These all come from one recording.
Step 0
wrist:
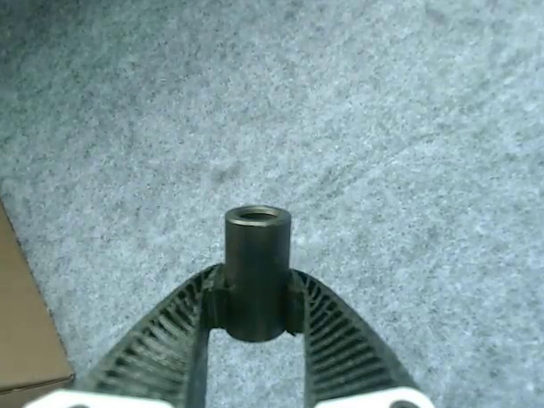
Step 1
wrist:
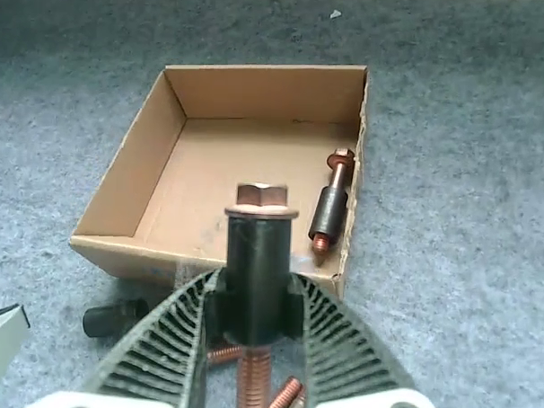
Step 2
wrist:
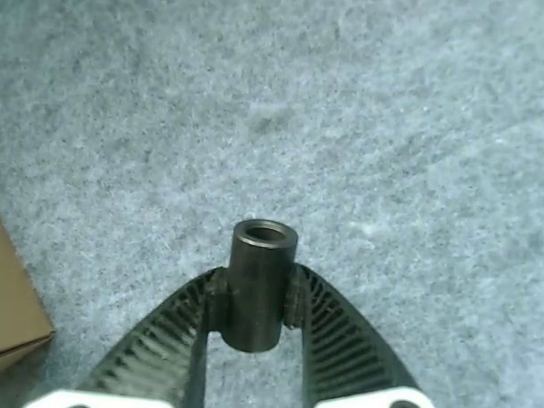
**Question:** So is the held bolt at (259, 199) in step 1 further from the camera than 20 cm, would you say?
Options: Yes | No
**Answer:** No

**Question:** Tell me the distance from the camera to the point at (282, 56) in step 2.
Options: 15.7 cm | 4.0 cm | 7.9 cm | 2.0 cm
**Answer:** 15.7 cm

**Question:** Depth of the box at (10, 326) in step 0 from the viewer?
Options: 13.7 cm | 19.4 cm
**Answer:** 19.4 cm

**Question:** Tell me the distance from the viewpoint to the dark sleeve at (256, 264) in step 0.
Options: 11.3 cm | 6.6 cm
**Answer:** 11.3 cm

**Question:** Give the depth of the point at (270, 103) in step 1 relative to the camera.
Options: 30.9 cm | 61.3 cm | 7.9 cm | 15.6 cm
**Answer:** 30.9 cm

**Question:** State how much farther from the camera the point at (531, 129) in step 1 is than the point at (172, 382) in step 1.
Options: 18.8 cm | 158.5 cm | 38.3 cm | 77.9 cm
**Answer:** 18.8 cm

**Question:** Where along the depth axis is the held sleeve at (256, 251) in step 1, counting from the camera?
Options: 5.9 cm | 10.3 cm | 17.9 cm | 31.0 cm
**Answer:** 10.3 cm

